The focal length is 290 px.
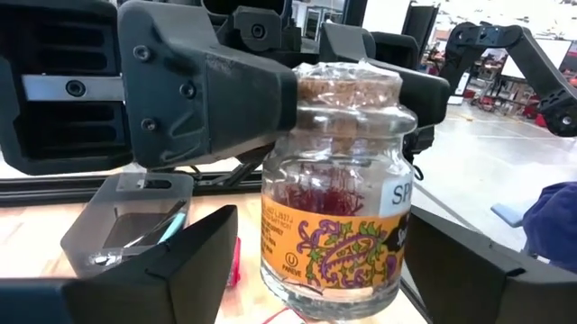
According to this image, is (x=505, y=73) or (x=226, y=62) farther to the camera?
(x=505, y=73)

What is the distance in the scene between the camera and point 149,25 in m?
0.089

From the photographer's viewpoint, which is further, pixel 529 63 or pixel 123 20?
pixel 529 63

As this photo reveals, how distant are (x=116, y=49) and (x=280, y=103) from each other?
3.22 inches

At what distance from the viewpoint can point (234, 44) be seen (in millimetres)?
144

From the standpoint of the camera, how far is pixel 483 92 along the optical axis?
5.292 metres

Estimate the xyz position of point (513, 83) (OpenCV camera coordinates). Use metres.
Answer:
(3.895, -1.427, 5.056)

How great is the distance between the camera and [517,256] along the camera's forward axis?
0.218 ft

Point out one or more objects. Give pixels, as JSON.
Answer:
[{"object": "glass jar", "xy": [334, 216]}]

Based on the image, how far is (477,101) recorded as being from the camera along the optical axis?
5.360 metres

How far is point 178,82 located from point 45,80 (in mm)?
48

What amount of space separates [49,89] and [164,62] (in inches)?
1.76

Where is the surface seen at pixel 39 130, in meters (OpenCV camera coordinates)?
(-0.091, -0.012, 0.104)

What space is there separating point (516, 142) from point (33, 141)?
567.0 centimetres

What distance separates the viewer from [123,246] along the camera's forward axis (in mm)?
461

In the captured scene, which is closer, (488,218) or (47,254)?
(47,254)

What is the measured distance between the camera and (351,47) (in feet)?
0.420

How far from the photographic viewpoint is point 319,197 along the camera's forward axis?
0.224 feet
